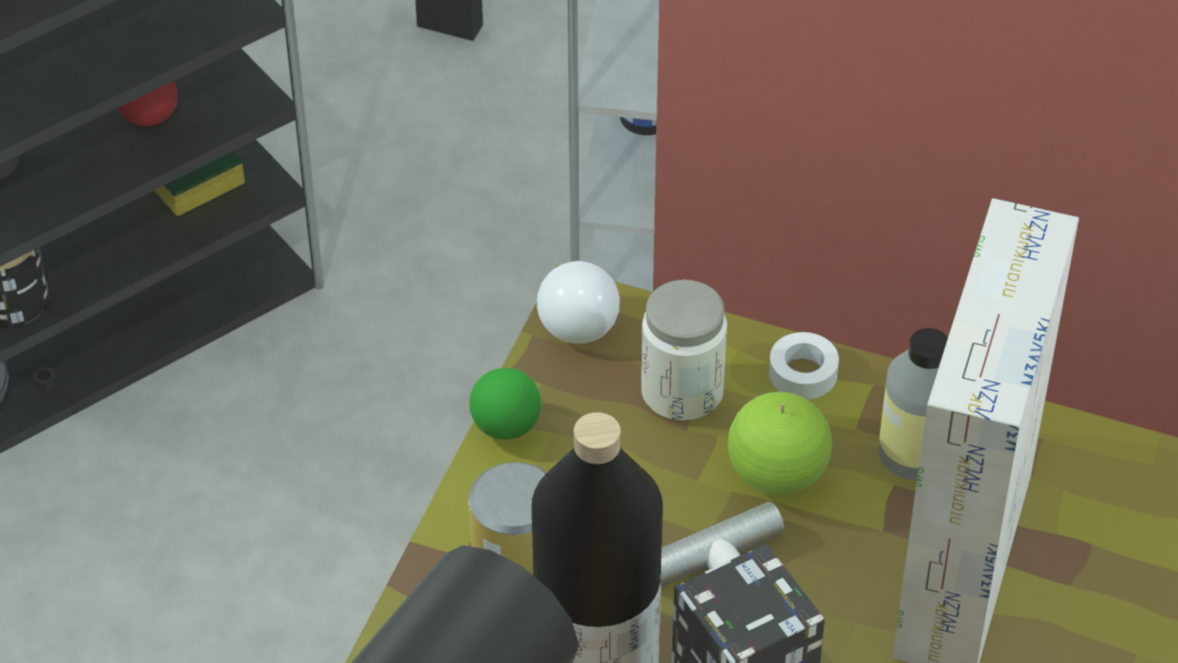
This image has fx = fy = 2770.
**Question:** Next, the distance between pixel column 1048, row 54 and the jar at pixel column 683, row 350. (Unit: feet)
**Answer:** About 1.5 feet

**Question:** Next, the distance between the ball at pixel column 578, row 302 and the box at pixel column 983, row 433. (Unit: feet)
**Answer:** About 1.5 feet

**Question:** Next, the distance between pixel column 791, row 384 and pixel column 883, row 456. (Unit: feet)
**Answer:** About 0.3 feet

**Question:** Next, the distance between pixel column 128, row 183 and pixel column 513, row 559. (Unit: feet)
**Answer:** About 4.4 feet

